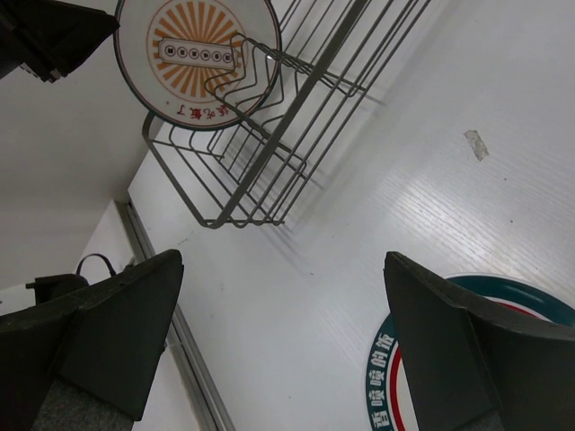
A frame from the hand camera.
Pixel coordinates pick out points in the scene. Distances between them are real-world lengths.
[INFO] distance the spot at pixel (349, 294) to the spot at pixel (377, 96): 208 mm.
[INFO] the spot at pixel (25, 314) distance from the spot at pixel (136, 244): 612 mm.
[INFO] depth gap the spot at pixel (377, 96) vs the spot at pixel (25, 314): 294 mm.
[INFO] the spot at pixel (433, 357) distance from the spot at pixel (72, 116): 709 mm.
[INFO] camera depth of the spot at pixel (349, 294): 338 mm.
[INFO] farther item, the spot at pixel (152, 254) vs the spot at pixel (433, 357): The spot at pixel (152, 254).
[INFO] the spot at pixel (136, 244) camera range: 645 mm.
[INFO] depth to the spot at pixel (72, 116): 617 mm.
